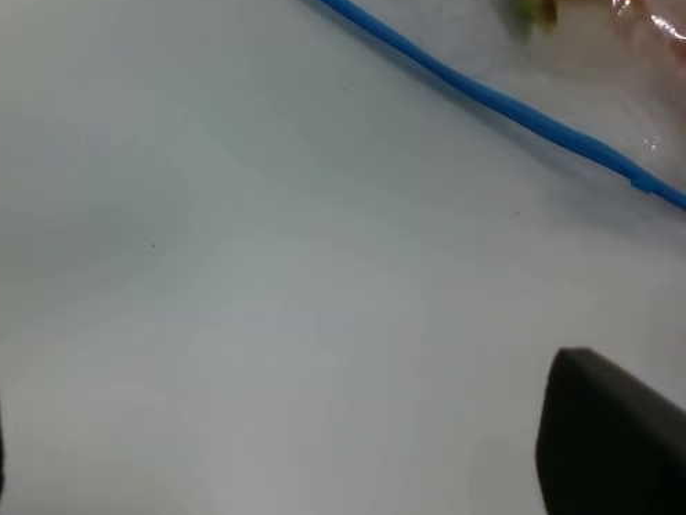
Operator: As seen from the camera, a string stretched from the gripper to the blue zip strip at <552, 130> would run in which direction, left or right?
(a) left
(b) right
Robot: b
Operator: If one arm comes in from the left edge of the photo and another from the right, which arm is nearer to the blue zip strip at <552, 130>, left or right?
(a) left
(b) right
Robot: b
